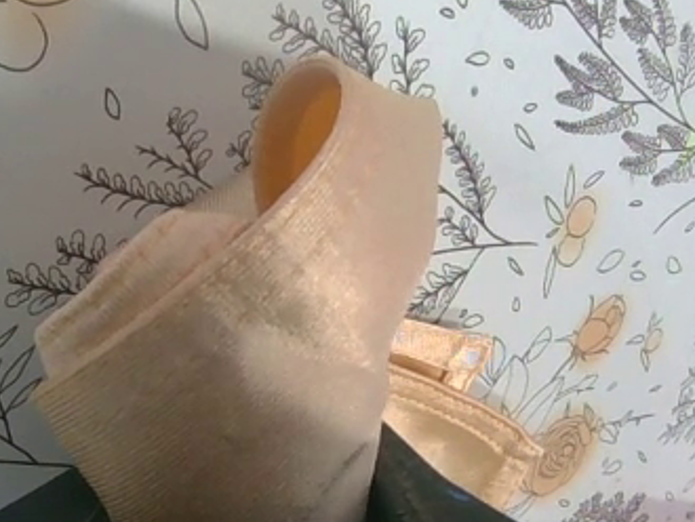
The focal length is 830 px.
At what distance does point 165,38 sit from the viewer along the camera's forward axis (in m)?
0.124

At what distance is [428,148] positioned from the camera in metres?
0.117

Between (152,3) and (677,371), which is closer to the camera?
(152,3)

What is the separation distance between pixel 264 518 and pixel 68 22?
7.3 centimetres

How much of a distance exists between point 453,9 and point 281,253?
0.269 ft

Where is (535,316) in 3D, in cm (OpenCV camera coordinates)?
(4.6, 1.4, 20.8)

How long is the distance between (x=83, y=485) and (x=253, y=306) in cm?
3.2

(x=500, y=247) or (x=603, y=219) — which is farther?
(x=603, y=219)

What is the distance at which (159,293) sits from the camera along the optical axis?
0.092 m

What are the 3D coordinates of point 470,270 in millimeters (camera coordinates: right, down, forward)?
(27, 2, 186)

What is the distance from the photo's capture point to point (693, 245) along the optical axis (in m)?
0.242

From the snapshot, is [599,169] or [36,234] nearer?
[36,234]

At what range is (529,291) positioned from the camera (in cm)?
20.2

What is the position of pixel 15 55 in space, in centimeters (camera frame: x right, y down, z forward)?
(-4.5, -2.8, 11.1)

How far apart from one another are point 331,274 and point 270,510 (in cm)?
3.0

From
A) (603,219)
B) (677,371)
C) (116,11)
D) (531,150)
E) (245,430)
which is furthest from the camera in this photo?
(677,371)

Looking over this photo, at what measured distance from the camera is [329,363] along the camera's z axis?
0.102m

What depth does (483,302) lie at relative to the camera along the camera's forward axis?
7.59 inches

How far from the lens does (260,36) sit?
0.440ft

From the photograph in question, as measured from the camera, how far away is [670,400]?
27.0 cm

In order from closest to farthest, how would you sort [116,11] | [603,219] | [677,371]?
[116,11] < [603,219] < [677,371]

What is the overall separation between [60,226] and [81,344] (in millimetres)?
35

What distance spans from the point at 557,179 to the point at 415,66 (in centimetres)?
5.4
